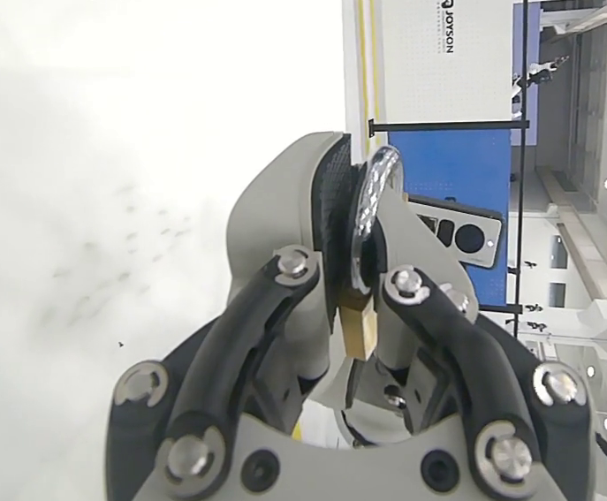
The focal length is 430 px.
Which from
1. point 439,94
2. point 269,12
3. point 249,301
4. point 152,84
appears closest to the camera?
point 249,301

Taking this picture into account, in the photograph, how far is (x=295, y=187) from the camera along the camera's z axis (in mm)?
109

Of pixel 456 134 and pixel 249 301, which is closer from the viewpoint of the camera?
pixel 249 301

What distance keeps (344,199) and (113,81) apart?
20.0 centimetres

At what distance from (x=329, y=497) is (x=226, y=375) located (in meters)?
0.026

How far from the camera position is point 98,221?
0.261 m

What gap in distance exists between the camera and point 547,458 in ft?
0.214

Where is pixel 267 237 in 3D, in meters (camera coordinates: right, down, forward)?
(-0.009, -0.003, 0.110)

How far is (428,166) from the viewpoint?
300.9cm

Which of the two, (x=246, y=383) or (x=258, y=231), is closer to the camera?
(x=246, y=383)

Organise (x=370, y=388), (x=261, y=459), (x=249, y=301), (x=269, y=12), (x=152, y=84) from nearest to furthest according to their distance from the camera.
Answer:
(x=261, y=459)
(x=249, y=301)
(x=370, y=388)
(x=152, y=84)
(x=269, y=12)

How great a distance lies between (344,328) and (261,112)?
1.097 feet

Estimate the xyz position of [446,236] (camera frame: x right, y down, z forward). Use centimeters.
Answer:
(8.7, -0.8, 25.2)

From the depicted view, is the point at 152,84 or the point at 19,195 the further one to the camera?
the point at 152,84

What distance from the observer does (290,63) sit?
0.457m

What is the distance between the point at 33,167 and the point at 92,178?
0.115ft

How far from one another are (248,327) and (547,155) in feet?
24.485

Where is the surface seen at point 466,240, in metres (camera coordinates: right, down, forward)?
(0.098, -0.005, 0.249)

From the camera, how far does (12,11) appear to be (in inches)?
7.64

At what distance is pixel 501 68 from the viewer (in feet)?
8.342

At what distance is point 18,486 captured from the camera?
0.244 meters

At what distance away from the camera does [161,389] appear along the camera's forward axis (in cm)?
8.2

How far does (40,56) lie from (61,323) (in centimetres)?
14.1
